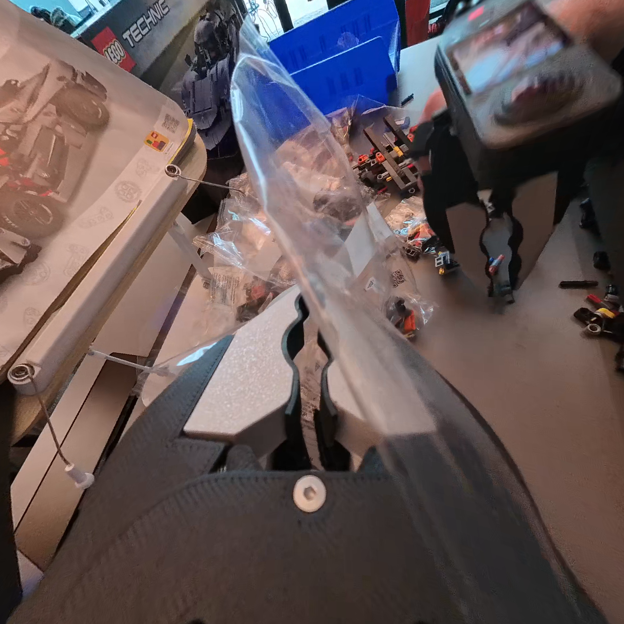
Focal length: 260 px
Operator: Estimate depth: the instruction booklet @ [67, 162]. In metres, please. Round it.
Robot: 0.21 m
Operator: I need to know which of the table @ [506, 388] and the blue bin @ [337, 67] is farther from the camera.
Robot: The blue bin
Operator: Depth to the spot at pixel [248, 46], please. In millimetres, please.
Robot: 109 mm
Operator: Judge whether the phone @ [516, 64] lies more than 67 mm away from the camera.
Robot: Yes
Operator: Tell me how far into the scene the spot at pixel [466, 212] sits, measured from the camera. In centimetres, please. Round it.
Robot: 19 cm
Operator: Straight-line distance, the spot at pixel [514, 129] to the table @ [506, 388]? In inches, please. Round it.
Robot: 8 in
